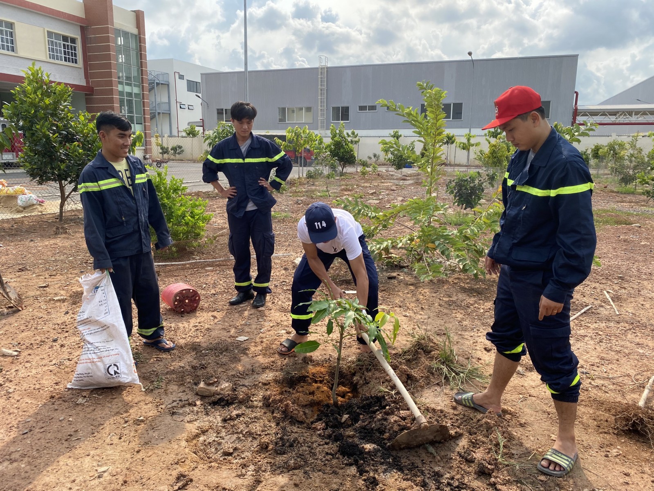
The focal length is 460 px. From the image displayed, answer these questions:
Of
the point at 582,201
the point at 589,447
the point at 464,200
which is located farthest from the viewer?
the point at 464,200

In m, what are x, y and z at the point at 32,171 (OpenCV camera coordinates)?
(-5.25, -1.32, 8.19)

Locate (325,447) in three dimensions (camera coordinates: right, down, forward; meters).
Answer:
(-0.01, 1.09, 2.49)

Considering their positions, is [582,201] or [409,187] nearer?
[582,201]

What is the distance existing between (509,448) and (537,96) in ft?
5.91

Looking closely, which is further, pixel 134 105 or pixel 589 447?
pixel 134 105

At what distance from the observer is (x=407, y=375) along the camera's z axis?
3.10m

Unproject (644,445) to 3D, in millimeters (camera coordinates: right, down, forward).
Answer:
(1741, 1096, 2521)

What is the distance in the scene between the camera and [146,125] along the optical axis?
83.9 feet

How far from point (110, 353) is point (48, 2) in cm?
2401

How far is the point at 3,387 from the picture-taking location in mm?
3035

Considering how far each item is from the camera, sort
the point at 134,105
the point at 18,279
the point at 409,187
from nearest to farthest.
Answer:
the point at 18,279
the point at 409,187
the point at 134,105

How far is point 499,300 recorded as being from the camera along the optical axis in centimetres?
256

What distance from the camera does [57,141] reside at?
318 inches

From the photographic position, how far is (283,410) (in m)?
2.80

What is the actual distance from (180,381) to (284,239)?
4658mm

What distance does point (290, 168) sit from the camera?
464cm

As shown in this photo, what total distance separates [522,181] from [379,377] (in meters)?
1.57

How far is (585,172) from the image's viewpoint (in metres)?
2.06

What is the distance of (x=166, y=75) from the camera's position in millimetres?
46406

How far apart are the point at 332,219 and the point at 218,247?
440 centimetres

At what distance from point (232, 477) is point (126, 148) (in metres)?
2.16

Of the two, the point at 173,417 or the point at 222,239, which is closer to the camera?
the point at 173,417
